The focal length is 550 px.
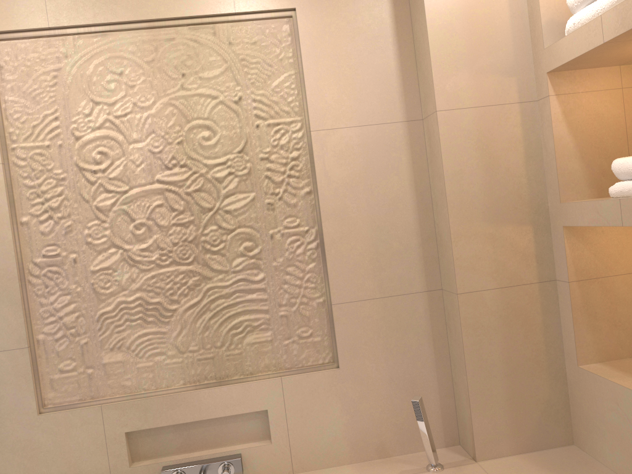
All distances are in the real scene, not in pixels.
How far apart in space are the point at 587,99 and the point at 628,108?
0.51 feet

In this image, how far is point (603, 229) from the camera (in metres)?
1.89

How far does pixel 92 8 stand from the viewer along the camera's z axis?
1896 millimetres

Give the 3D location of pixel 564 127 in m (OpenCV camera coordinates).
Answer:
(0.85, -0.37, 1.86)

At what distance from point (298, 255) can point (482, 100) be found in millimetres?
853

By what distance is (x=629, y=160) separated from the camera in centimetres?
160

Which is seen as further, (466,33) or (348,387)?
(348,387)

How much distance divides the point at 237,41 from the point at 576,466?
1.87 m

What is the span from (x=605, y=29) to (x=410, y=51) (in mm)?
683

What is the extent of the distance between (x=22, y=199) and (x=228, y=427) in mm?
1093

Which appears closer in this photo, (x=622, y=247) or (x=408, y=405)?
(x=622, y=247)

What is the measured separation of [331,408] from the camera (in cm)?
202

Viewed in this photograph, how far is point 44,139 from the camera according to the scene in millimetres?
1913

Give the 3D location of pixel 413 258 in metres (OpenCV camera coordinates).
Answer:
(0.37, 0.08, 2.05)

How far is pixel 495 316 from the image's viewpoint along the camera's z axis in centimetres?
193

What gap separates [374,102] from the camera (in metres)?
2.02

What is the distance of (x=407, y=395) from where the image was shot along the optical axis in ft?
6.74

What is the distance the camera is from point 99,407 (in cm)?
193

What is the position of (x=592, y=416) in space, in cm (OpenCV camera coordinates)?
(93, 60, 184)

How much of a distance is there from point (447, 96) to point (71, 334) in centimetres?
156

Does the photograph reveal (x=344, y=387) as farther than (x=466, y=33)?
Yes
